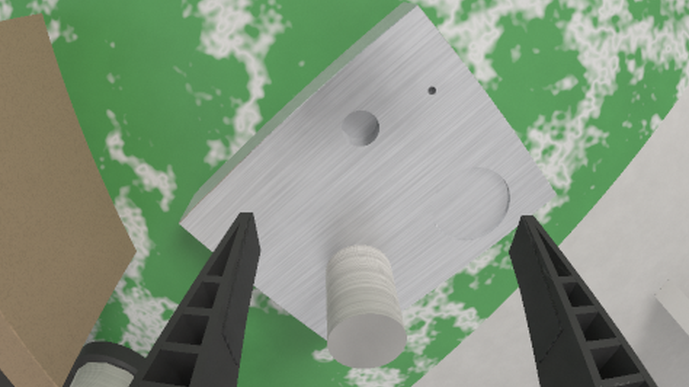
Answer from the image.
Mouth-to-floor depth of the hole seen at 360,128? Around 13 millimetres.
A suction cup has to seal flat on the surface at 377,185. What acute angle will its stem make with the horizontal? Around 90°.
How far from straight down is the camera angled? Around 26°.
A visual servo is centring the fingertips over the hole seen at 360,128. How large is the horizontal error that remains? Around 2 millimetres.
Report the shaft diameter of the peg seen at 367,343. Around 40 millimetres.
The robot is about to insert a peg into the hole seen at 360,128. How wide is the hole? Around 20 millimetres.
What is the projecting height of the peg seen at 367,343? Around 60 millimetres.
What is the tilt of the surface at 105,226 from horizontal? Around 90°.
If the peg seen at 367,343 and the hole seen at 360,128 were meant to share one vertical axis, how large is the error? Around 90 millimetres.
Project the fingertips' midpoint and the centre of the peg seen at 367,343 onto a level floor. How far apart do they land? Around 89 millimetres.
